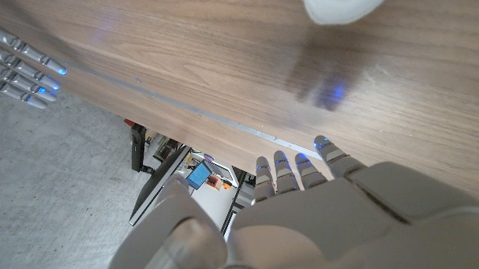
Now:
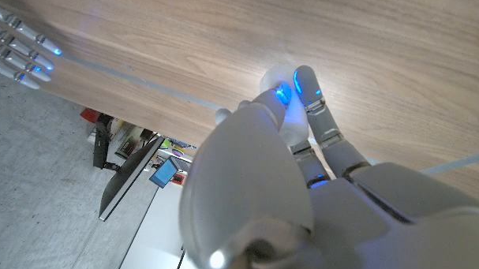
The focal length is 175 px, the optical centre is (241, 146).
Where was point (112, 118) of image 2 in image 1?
[143, 127]
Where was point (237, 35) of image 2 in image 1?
[235, 29]
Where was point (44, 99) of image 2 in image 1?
[95, 108]
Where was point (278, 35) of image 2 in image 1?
[296, 21]
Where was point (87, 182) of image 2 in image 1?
[131, 181]
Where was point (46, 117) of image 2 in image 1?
[96, 124]
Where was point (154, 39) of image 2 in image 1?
[146, 46]
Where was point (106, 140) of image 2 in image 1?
[140, 146]
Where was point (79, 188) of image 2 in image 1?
[124, 186]
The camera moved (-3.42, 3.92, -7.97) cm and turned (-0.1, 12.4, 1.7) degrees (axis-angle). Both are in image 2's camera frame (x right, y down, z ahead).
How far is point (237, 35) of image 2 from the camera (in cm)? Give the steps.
Match in image 1: (235, 29)
Lens distortion: small, but non-square pixels can throw off triangulation
Depth by eye ≈ 22.3 cm
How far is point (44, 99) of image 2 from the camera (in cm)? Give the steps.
Match in image 1: (95, 108)
Lens distortion: small
Corrected for the turn = (95, 108) rotated by (0.1, -12.4, -1.7) degrees = (13, 104)
Disparity in x = 13 - 44 = -31 px
Pixels from centre = 13 - 241 = -228 px
Depth = (focal length * move right - pixels from centre * move ahead) / disparity = (175 * (-3.42) - (-228) * (-7.97)) / (-31) = (-598.5 - 1817.16) / (-31) = -2415.66 / (-31) = 77.9 cm
